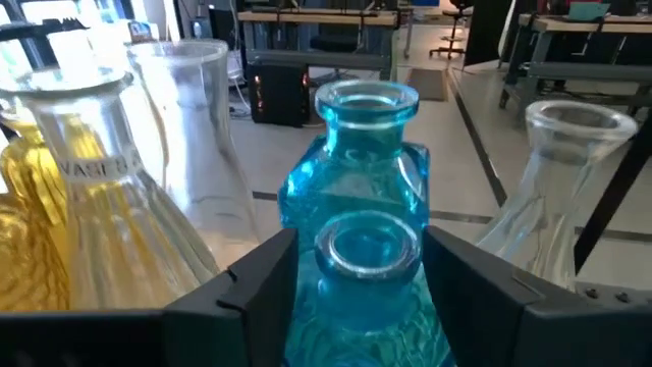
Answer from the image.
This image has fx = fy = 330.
Q: To check whether a tray fits between them, you run a ruler from the blue vase at pixel (354, 190) toward the small amber vase at pixel (35, 291). Which way in the picture does it point, left or right?
A: left
Q: Is it untrue that the small amber vase at pixel (35, 291) is not left of the blue vase at pixel (354, 190)?
A: yes
Q: Sweeping upward from the bottom border of the picture, would the small amber vase at pixel (35, 291) be reached after the blue vase at pixel (354, 190)?
A: no
